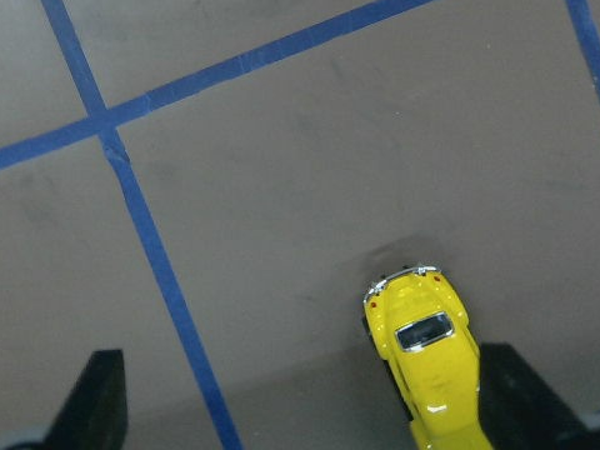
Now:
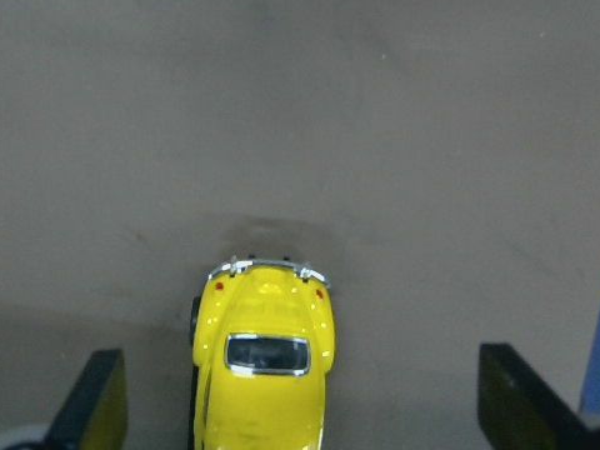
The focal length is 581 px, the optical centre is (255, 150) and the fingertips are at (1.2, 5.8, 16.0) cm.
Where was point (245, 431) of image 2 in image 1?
[434, 384]
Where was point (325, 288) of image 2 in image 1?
[439, 273]
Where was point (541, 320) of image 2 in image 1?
[592, 219]
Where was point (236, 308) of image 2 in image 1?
[390, 313]
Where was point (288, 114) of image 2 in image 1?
[358, 178]
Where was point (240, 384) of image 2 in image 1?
[417, 357]
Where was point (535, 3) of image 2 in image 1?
[473, 29]
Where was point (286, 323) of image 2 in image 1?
[426, 307]
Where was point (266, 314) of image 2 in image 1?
[411, 307]
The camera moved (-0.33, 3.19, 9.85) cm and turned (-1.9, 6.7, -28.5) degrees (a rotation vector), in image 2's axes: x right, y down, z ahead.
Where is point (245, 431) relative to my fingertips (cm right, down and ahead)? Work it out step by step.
Match in image 1: (434, 384)
Lens distortion: small
With the camera's turn undone = (434, 384) rotated by (1.9, -6.7, 28.5) degrees = (239, 398)
Shift in y = 398 - 431 = -33 px
Pixels from centre = 398 - 150 = 248 px
Depth = (focal length · move down - pixels from centre · move ahead) / shift = (581 · 3.19 - 248 · 9.85) / (-33) = (1853.39 - 2442.8) / (-33) = -589.41 / (-33) = 17.9 cm
Right of the camera = (x - centre x) · depth / focal length = (245 - 255) · 17.9 / 581 = -0.3 cm
Down from the camera = (y - centre y) · depth / focal length = (431 - 150) · 17.9 / 581 = 8.7 cm
From the fingertips = (right, down, depth) - fingertips = (-0.3, 8.7, 17.9) - (1.2, 5.8, 16.0) = (-1.5, 2.9, 1.9) cm
Would the fingertips close on that exact spot? no
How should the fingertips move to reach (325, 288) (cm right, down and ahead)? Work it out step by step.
Match in image 1: (439, 273)
Lens distortion: small
With the camera's turn undone = (439, 273) rotated by (1.9, -6.7, 28.5) degrees = (295, 305)
Shift in x = 295 - 325 = -30 px
Pixels from centre = 295 - 255 = 40 px
Depth = (focal length · move right - pixels from centre · move ahead) / shift = (581 · (-0.33) - 40 · 9.85) / (-30) = (-191.73 - 394) / (-30) = -585.73 / (-30) = 19.5 cm
Right of the camera = (x - centre x) · depth / focal length = (325 - 255) · 19.5 / 581 = 2.3 cm
Down from the camera = (y - centre y) · depth / focal length = (288 - 150) · 19.5 / 581 = 4.6 cm
From the fingertips = (right, down, depth) - fingertips = (2.3, 4.6, 19.5) - (1.2, 5.8, 16.0) = (1.1, -1.2, 3.5) cm
Would the fingertips close on that exact spot? no
